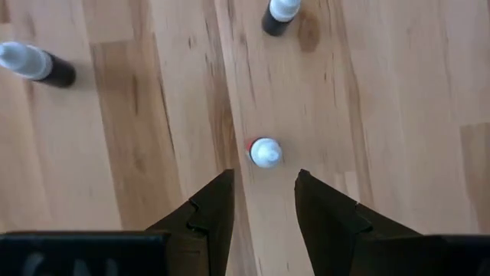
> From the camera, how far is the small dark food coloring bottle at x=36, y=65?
About 0.132 m from the camera.
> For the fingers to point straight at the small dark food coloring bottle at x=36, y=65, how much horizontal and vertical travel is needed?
About 0.124 m to the left and 0.048 m up.
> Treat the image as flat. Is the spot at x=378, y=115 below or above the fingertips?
In the image, the spot at x=378, y=115 is above the fingertips.
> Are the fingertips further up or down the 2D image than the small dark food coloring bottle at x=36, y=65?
In the 2D image, the fingertips appear further down.
